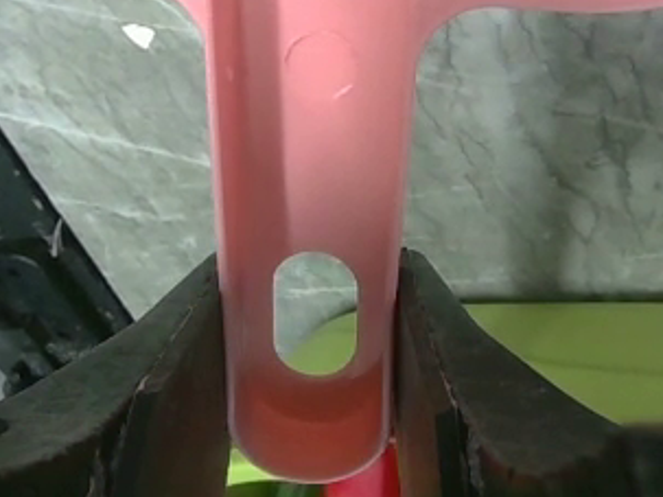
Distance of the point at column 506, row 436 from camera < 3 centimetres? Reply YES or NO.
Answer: NO
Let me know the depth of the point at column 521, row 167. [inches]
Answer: 9.9
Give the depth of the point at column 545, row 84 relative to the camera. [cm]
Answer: 22.6
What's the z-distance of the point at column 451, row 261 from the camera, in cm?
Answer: 28.9
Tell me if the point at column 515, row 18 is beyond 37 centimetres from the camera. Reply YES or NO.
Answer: NO
